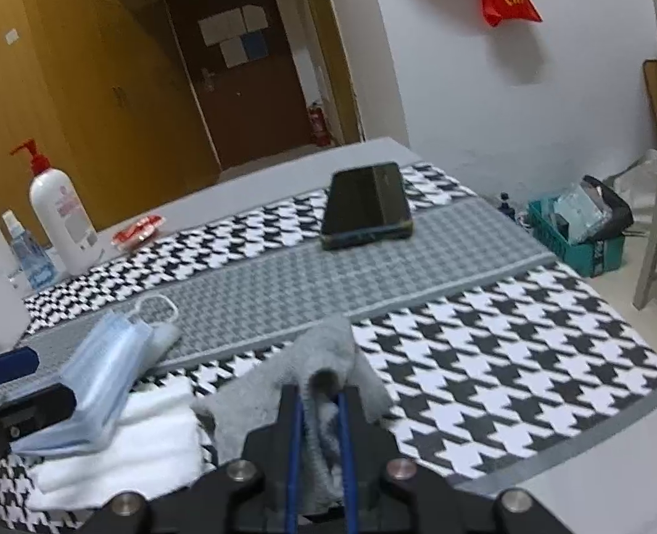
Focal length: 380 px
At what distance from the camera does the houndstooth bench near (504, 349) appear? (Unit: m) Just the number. 0.180
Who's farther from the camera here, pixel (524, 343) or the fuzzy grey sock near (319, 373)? pixel (524, 343)
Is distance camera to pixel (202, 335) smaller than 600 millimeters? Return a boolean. true
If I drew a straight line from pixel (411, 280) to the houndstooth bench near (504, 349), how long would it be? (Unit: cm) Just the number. 8.4
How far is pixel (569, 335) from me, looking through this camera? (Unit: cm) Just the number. 17.3
